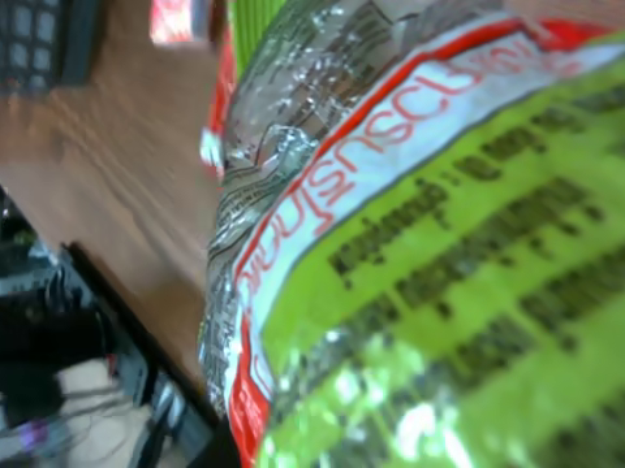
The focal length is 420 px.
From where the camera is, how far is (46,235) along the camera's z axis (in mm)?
613

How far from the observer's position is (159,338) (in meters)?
0.44

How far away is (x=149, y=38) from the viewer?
0.40 meters

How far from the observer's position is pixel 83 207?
52.1 centimetres

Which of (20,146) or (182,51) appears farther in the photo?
(20,146)

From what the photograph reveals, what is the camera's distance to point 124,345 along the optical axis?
43.1 centimetres

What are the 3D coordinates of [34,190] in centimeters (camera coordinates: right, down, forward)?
(-42.4, -6.7, 62.3)

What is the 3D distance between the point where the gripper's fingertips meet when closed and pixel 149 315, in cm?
39.7

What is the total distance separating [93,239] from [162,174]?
0.18m

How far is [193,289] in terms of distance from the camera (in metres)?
0.39

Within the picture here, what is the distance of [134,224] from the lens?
447mm

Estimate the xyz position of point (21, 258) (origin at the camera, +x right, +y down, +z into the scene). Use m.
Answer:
(-1.543, 0.128, 2.161)

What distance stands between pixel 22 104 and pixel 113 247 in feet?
1.07

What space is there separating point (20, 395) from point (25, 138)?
0.43 meters

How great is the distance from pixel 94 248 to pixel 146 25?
0.896 feet

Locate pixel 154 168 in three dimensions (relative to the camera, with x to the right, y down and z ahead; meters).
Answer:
(-0.157, -0.065, 0.412)

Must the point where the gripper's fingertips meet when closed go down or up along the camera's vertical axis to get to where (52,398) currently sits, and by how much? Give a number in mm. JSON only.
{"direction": "down", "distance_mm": 118}

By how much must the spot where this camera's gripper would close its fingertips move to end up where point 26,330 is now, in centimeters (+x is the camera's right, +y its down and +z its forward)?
(-26.0, 5.5, 28.3)

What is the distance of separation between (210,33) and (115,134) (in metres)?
0.19

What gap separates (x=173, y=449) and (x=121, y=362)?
0.11 metres

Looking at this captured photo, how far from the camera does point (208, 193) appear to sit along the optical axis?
0.36 m

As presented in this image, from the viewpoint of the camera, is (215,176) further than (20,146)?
No

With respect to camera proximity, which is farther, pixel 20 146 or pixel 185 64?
pixel 20 146

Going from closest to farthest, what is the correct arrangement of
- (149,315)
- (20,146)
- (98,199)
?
1. (149,315)
2. (98,199)
3. (20,146)

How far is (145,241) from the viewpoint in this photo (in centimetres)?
43.7

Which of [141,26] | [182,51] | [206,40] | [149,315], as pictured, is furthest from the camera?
[149,315]
